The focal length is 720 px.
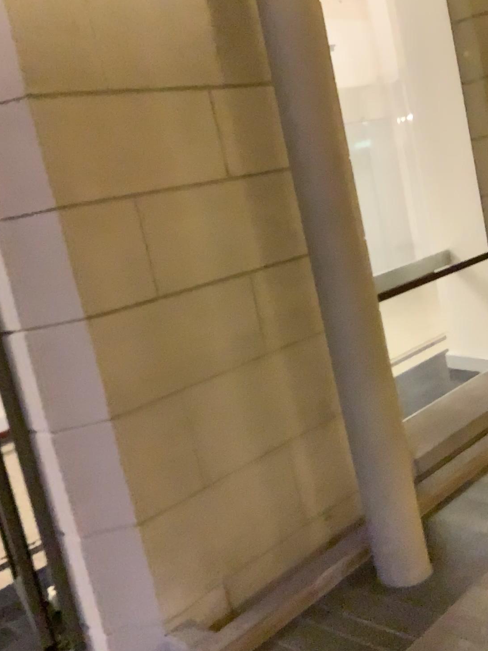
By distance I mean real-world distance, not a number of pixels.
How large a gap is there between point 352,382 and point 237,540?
2.81ft

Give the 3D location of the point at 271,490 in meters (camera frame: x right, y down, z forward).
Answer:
(0.12, 0.72, 3.17)

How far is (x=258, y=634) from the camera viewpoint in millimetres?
2662

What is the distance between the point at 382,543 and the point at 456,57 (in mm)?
3466

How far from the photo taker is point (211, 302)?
9.79ft

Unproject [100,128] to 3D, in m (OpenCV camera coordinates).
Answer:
(-0.53, -0.73, 2.65)

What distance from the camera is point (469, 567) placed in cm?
283

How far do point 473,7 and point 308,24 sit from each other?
2.71 meters

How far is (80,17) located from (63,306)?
1046 millimetres

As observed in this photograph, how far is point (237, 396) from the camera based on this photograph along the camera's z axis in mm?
3062

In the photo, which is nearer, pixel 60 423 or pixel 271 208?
pixel 60 423

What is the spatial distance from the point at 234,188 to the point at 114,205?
61 centimetres

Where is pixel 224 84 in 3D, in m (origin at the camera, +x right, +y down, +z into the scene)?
(-0.08, -1.03, 3.06)

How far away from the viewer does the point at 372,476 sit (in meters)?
2.80

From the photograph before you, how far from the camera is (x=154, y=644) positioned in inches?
108

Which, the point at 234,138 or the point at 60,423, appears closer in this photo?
the point at 60,423

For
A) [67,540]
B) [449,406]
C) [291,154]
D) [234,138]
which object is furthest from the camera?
[449,406]

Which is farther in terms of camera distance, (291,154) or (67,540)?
(67,540)

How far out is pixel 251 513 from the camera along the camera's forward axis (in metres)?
3.09

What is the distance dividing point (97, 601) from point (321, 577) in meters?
0.89

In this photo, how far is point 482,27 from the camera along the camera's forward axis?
4.69 m

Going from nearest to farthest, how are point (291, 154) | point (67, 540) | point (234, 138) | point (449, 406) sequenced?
point (291, 154) → point (67, 540) → point (234, 138) → point (449, 406)

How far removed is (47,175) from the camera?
2510mm
